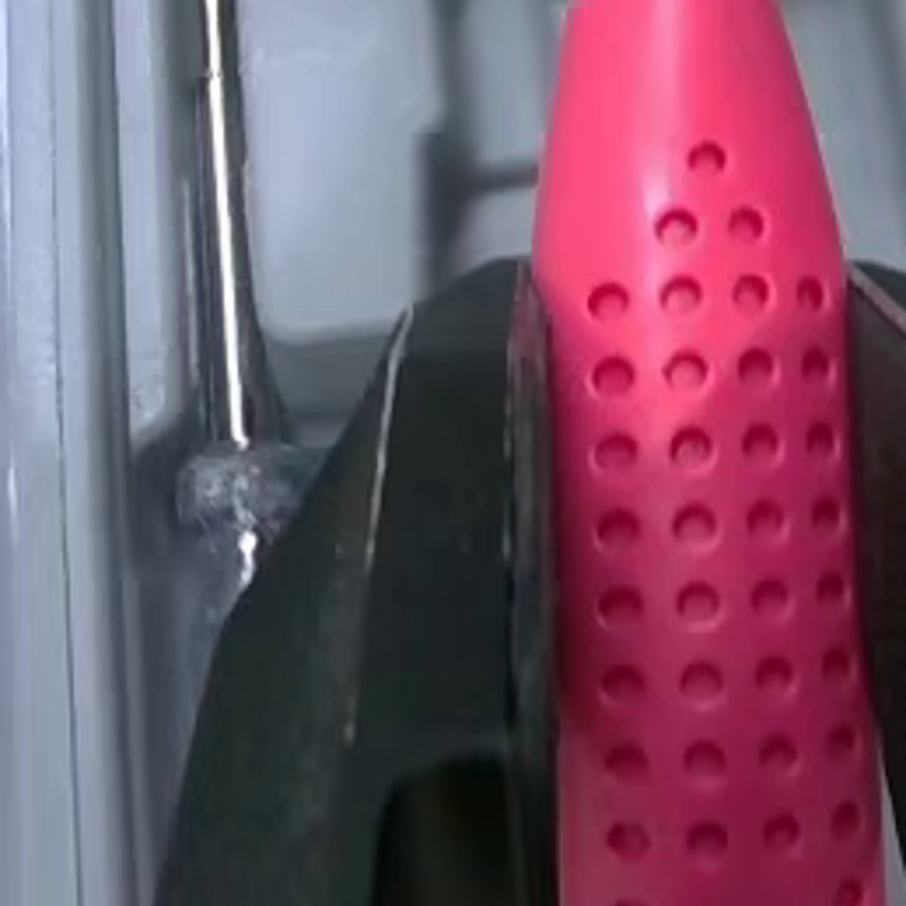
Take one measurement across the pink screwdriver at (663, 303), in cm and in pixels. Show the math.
Physical size ~ 1.9 cm
Opposite edges: (547, 309), (844, 295)
Apparent size = sqrt((844 - 547)**2 + (309 - 295)**2) = 297 px
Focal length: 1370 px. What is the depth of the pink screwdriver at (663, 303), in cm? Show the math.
Distance = focal length * physical size / apparent size = 1370 * 1.9 / 297 = 8.8 cm
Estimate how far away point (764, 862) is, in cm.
8.2
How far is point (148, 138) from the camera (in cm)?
14.4
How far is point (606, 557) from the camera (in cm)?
8.3
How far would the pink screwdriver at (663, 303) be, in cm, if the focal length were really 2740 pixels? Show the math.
Distance = focal length * physical size / apparent size = 2740 * 1.9 / 297 = 17.5 cm
